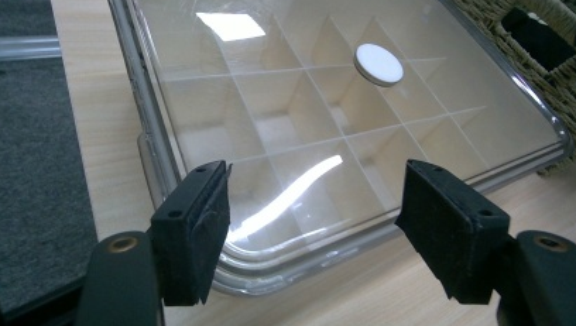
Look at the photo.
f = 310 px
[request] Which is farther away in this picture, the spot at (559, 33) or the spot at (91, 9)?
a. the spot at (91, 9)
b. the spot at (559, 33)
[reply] b
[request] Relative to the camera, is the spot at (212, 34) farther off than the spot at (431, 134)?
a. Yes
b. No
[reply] b
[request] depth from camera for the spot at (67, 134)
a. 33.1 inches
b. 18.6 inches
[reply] a
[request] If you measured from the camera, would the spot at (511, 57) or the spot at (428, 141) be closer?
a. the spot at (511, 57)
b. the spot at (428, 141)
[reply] b
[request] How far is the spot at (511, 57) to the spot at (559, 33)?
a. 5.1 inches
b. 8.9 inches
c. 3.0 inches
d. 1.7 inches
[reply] d
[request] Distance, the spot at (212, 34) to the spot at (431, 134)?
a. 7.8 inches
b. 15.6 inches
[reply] a
